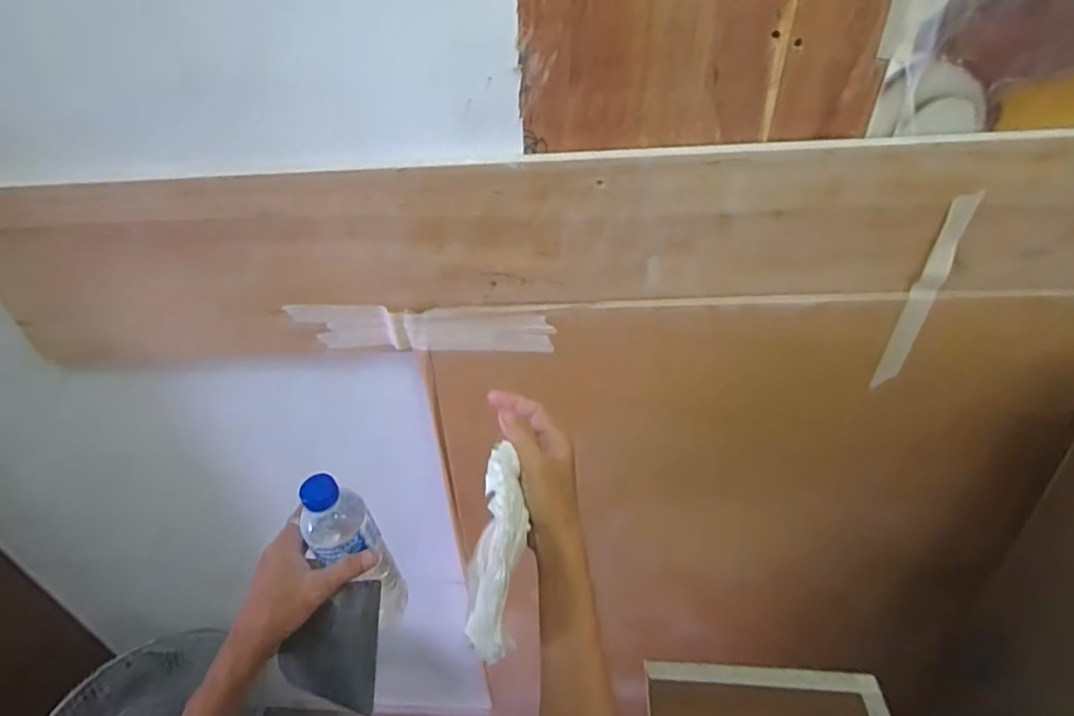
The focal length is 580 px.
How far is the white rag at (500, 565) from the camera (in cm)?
44.3
